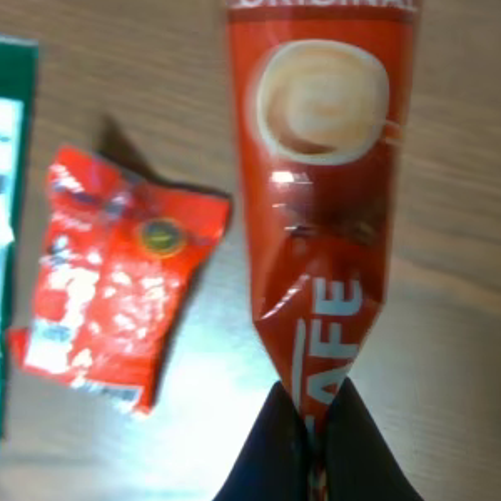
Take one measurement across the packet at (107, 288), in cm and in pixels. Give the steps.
Real size ≈ 14.1 cm
Endpoints: (75, 386), (143, 180)
Size in the image = √((143 - 75)² + (386 - 180)²) = 217 px
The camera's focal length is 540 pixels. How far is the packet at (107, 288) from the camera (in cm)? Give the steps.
Depth = focal length × real size / size in the image = 540 × 14.1 / 217 = 35.1 cm
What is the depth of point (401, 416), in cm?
36.7
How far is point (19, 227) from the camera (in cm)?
38.7
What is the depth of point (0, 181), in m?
0.376
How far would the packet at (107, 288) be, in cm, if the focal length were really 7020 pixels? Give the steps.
Depth = focal length × real size / size in the image = 7020 × 14.1 / 217 = 456.1 cm
